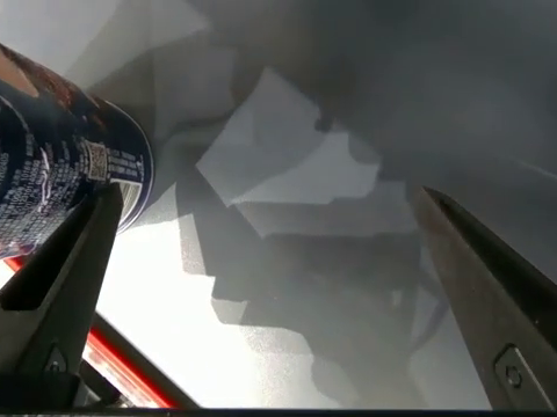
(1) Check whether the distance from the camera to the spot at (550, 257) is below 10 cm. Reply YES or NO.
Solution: NO
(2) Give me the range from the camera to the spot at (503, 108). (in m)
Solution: 0.186 m
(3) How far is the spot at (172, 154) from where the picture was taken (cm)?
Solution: 18.3 cm
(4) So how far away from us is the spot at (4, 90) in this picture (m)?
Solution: 0.083 m
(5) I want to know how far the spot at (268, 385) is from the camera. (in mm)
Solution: 177 mm
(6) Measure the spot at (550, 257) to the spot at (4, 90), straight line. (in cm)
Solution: 21.7 cm
